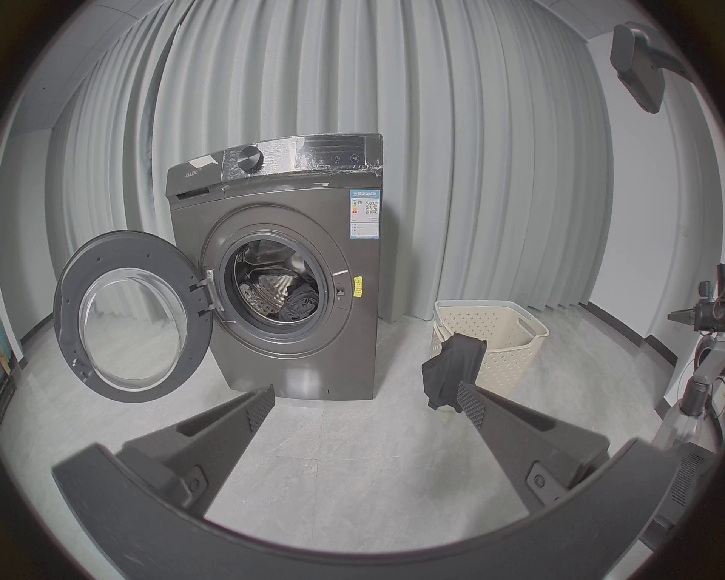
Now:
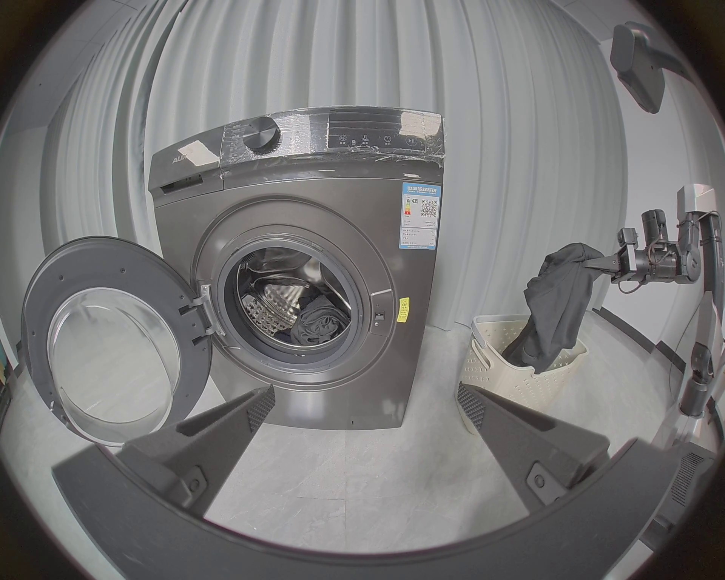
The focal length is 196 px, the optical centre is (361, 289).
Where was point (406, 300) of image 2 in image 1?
[359, 279]
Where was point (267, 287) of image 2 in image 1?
[261, 277]
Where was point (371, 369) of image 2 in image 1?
[338, 339]
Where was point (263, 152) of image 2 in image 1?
[251, 172]
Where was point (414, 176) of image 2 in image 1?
[358, 184]
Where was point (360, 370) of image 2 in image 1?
[329, 339]
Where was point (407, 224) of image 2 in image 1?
[355, 219]
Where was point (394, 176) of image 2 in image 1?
[343, 185]
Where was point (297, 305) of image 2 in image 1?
[286, 293]
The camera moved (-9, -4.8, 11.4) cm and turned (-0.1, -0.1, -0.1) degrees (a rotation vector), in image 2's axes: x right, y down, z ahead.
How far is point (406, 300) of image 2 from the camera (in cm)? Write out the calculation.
Match in image 1: (359, 279)
Lens distortion: small
Corrected for the turn = (359, 279) rotated by (0.1, 0.1, 0.1) degrees = (359, 279)
Shift in x = 359 - 406 = -47 px
Pixels from centre = 359 - 361 = -2 px
Depth = (focal length · move right - pixels from centre · move ahead) / shift = (196 · (-9) - (-2) · 11.4) / (-47) = (-1764 - (-22.8)) / (-47) = -1741.2 / (-47) = 37.0 cm
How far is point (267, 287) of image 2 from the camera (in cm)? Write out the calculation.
Match in image 1: (261, 277)
Lens distortion: too large to triangulate
Depth ≈ 70.2 cm
